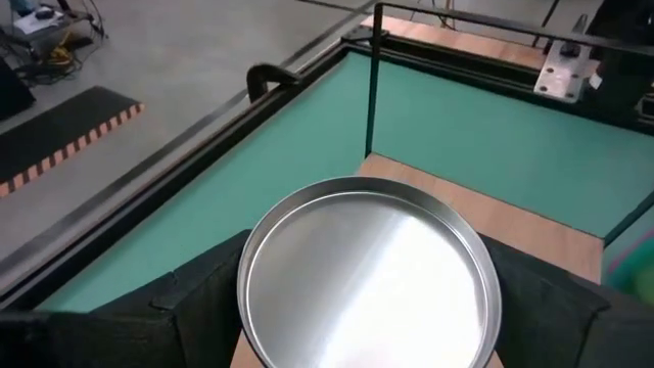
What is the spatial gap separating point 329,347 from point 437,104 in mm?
406

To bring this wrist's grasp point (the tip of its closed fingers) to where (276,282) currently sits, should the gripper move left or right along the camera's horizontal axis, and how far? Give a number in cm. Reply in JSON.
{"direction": "left", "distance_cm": 2.5}

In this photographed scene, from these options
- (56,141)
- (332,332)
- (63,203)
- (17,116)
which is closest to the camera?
(332,332)

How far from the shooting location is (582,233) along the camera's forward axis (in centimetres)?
24.9

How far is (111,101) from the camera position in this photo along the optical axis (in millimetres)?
1971

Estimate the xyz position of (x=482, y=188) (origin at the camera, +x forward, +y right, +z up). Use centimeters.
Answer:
(33.4, 15.5, -0.2)

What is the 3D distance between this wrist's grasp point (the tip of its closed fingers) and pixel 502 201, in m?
0.209

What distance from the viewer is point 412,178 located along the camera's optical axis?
29.4 cm

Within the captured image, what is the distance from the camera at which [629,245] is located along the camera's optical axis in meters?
0.277

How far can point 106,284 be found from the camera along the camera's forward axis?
276mm

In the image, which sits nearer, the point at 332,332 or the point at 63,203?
the point at 332,332

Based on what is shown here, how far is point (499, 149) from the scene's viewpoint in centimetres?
37.1

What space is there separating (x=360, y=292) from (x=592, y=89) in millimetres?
462

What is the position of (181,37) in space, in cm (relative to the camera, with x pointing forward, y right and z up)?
(259.1, -117.2, 118.0)

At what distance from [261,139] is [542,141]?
326mm

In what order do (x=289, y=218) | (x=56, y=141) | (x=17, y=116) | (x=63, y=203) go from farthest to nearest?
(x=17, y=116), (x=56, y=141), (x=63, y=203), (x=289, y=218)

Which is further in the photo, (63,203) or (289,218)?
(63,203)

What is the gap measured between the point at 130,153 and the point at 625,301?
78.03 inches

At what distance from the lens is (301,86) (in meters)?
0.457

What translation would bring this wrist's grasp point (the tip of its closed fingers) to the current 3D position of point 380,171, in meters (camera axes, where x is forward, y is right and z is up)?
(0.192, 0.036, 0.033)

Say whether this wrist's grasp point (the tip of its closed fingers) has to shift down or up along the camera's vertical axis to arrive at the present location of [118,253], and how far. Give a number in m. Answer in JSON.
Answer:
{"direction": "down", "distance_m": 0.040}

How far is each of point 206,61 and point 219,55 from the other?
106 millimetres

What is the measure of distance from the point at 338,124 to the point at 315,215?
1.042 ft

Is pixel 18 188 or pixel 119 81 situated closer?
pixel 18 188

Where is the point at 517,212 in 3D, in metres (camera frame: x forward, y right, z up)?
(0.264, 0.150, -0.020)

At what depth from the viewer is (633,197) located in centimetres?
31.9

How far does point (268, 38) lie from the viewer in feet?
8.281
